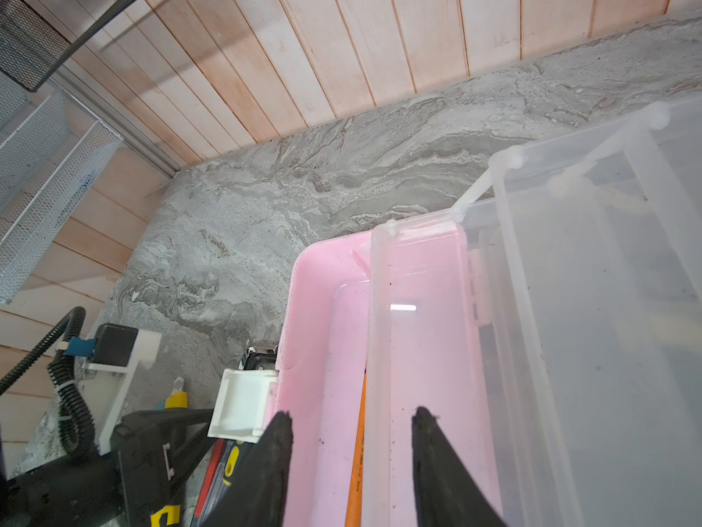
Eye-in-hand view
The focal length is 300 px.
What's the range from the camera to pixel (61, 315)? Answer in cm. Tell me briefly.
Pixel (61, 315) lies at roughly 57.8 cm from the camera.
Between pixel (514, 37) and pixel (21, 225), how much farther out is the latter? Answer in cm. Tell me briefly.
Measured from the camera, pixel (21, 225) sits behind pixel (514, 37) by 8.1 cm.
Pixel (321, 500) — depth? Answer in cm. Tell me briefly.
Relative to the camera, pixel (321, 500) sits at a depth of 24.2 cm.
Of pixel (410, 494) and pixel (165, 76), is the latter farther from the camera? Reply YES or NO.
YES
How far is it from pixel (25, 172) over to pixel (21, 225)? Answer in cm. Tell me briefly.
Measured in 3D, the distance from pixel (25, 172) to pixel (21, 225) is 12.0 cm.
